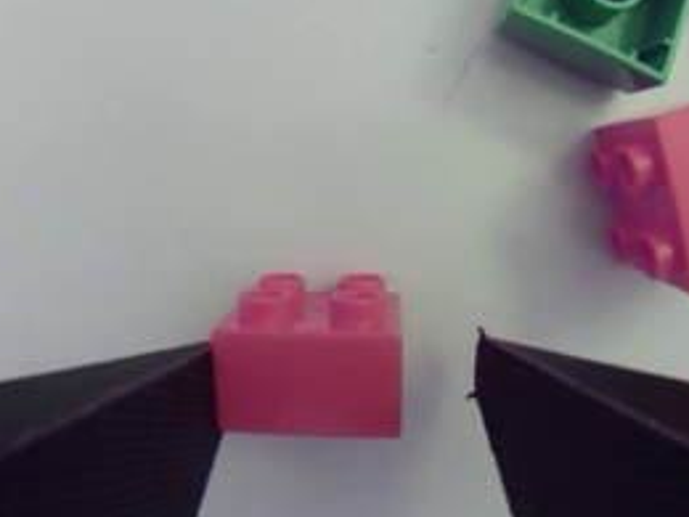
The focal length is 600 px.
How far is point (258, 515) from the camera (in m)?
0.128
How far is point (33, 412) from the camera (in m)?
0.052
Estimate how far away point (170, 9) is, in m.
0.124
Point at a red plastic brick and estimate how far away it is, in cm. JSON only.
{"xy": [306, 345], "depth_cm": 9.0}
